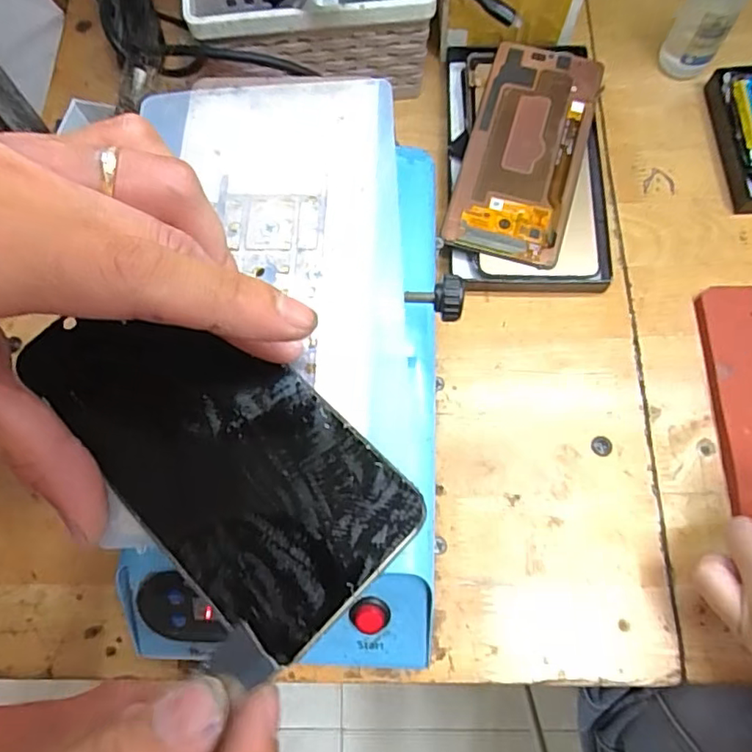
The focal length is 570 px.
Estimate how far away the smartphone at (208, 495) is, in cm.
19.0
